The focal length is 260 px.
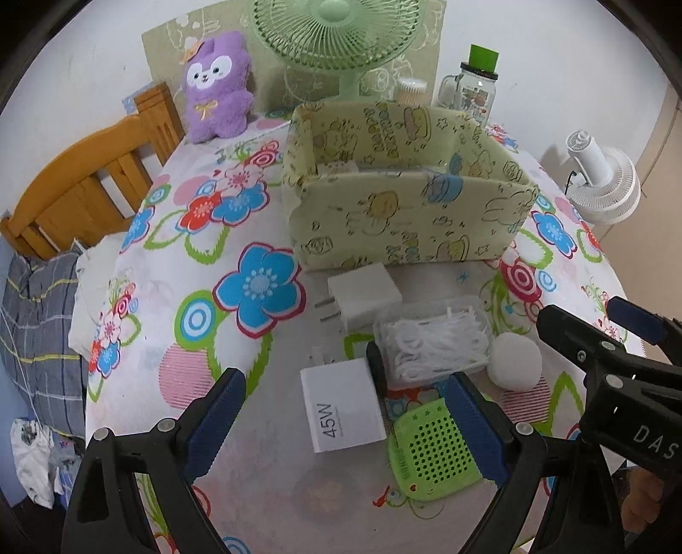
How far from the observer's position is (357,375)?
161mm

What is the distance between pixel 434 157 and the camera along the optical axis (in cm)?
27.4

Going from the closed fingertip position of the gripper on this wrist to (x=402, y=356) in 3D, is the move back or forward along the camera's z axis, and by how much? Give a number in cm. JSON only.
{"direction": "forward", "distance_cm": 4.5}

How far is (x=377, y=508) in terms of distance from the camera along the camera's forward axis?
13.8 cm

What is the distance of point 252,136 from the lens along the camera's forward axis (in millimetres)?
372

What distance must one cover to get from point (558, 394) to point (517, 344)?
0.252 feet

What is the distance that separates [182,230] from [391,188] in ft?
0.82

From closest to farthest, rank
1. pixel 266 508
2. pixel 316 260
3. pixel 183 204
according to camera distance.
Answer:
pixel 266 508 → pixel 316 260 → pixel 183 204

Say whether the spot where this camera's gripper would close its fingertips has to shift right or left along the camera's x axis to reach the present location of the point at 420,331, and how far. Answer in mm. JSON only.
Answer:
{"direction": "right", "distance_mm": 55}

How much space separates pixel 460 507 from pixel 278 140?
1.646 feet

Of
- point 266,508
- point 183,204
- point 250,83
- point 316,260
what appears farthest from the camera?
point 250,83

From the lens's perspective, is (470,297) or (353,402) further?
(470,297)

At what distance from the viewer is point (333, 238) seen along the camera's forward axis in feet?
0.61

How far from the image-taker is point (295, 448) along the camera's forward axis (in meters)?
0.16

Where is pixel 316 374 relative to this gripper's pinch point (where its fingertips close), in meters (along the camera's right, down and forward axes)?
(-0.018, 0.014, 0.032)

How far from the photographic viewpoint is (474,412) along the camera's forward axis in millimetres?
81

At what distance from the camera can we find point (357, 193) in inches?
5.84

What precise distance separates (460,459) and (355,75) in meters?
0.50

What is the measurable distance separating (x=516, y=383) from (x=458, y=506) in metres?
0.10

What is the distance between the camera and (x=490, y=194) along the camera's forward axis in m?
0.15

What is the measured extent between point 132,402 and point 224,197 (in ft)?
0.84

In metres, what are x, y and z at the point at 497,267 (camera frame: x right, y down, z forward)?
(0.157, -0.031, 0.235)

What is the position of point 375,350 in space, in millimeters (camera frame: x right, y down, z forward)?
(21, 35, 172)

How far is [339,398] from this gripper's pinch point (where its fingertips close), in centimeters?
3.6

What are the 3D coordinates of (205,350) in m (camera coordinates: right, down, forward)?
(-0.116, 0.044, 0.194)

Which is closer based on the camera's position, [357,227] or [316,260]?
[357,227]
